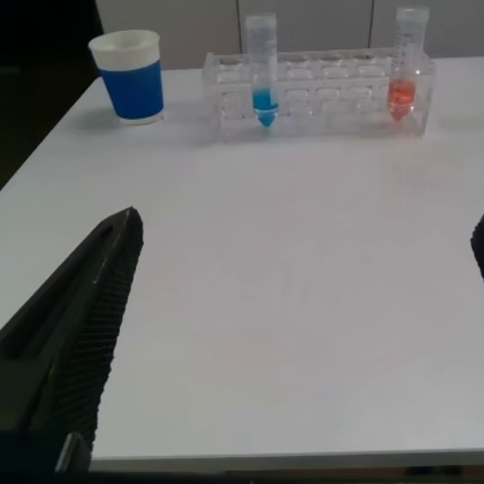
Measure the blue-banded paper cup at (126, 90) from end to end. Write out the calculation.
True size: about 10.4 cm
Edge pixels: (123, 31), (129, 123)
Apparent size = sqrt((129 - 123)^2 + (123 - 31)^2) = 92 px
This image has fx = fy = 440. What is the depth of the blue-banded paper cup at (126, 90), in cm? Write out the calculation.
Depth = focal length * true size / apparent size = 440 * 10.4 / 92 = 49.7 cm
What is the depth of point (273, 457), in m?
0.218
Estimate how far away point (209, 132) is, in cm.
49.7
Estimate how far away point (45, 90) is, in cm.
269.3
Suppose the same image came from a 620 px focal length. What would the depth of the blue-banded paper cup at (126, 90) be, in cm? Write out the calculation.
Depth = focal length * true size / apparent size = 620 * 10.4 / 92 = 70.1 cm
